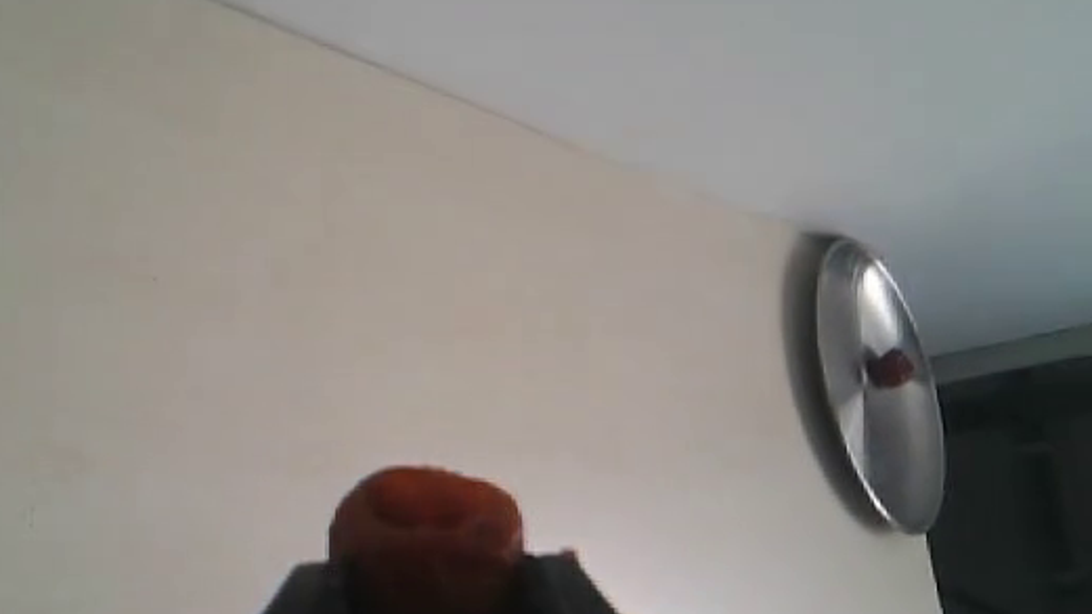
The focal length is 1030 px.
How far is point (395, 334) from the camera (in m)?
0.393
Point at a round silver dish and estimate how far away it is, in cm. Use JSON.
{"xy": [875, 365], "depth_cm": 76.2}
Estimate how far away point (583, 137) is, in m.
0.521
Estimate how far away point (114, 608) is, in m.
0.280
